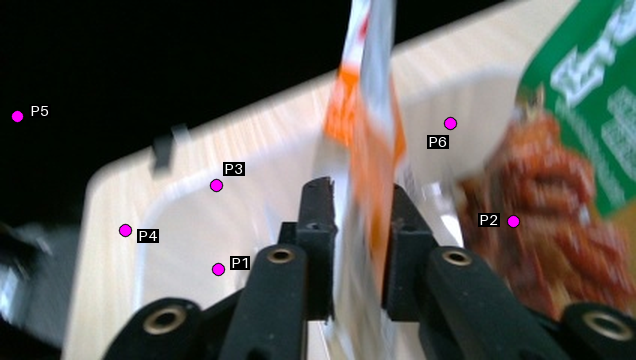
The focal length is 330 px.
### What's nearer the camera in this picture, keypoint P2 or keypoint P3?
Keypoint P2 is in front.

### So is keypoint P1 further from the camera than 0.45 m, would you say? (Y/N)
N

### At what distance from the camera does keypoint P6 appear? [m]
Roughly 0.212 m from the viewpoint.

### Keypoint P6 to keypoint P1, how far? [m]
0.189 m or so.

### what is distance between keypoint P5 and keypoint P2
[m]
0.928 m

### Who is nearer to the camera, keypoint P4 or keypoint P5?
Keypoint P4 is in front.

